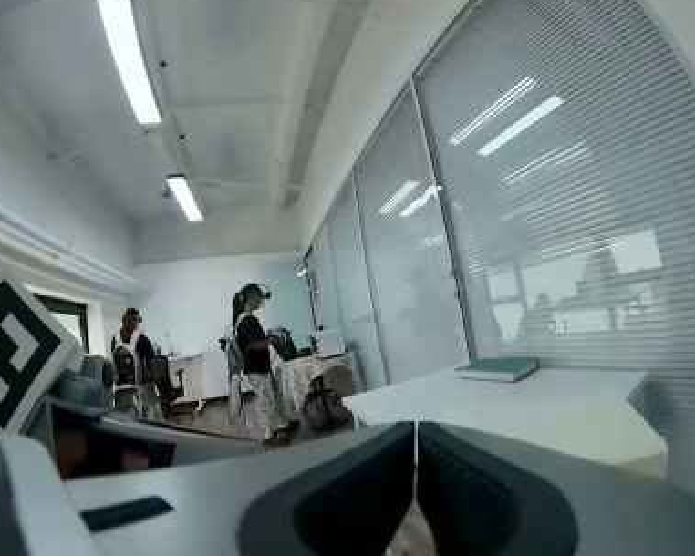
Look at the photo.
1. Tell me the distance from the camera to the spot at (263, 92).
A. 2.78 m
B. 1.40 m
A
2. the depth at the spot at (595, 442)?
A. 0.23 m
B. 0.11 m
A
3. Depth reading at the spot at (478, 298)?
A. 1.66 m
B. 1.07 m
C. 0.69 m
B
4. Is the spot at (394, 263) nearer the camera than the spot at (261, 48), or is it the reverse?
A. the spot at (394, 263)
B. the spot at (261, 48)
A
